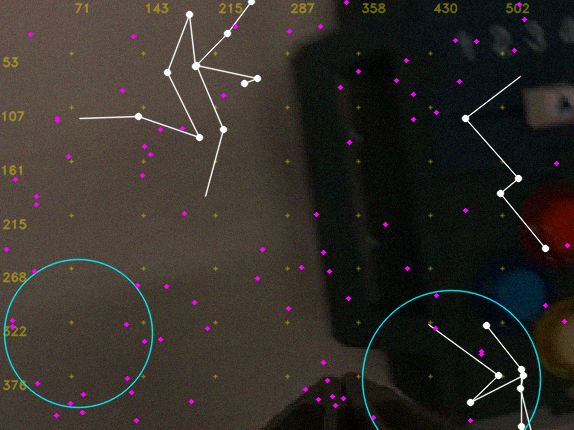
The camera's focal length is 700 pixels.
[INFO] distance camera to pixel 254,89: 34.4 centimeters
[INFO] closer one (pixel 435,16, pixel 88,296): pixel 435,16
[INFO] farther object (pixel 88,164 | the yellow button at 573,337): pixel 88,164
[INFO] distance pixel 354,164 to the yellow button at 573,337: 11.3 centimeters
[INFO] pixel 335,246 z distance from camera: 27.3 centimeters
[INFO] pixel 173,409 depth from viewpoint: 34.0 centimeters
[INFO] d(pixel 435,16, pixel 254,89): 10.1 centimeters
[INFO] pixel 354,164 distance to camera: 27.4 centimeters
